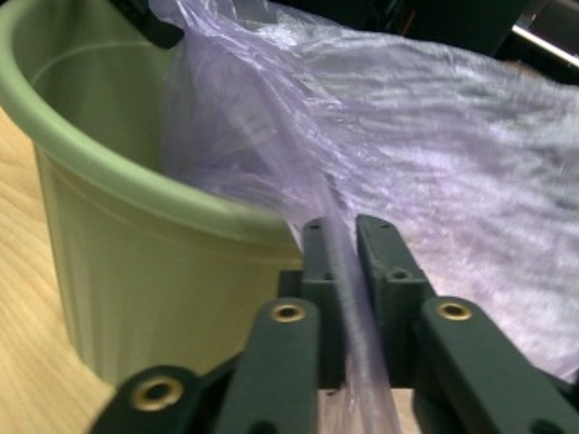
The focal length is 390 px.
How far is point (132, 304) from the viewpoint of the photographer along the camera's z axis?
18.3cm

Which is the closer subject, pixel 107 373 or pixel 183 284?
pixel 183 284

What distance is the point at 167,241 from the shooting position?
5.97 inches

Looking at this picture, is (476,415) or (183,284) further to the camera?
(183,284)

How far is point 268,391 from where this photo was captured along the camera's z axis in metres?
0.051

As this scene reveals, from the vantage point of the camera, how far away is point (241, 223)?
12.1 cm

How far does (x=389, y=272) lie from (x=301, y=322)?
2.2 cm

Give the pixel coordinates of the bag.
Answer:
[518, 163]

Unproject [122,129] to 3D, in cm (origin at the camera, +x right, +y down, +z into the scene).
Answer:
(-11.1, -5.8, 26.8)

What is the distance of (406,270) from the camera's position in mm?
78

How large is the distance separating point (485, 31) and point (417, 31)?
421mm

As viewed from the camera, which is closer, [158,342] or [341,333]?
[341,333]

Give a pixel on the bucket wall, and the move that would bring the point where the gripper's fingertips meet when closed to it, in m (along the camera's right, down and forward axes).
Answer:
(129, 245), offset (-0.078, 0.005, 0.047)

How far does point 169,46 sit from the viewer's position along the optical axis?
0.209m

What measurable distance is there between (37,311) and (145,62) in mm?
187

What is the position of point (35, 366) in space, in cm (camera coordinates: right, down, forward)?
(-16.0, 9.5, 25.7)

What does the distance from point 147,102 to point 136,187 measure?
18.6 cm

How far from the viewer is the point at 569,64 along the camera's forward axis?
1489mm

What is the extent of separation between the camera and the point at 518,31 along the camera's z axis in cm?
152.8
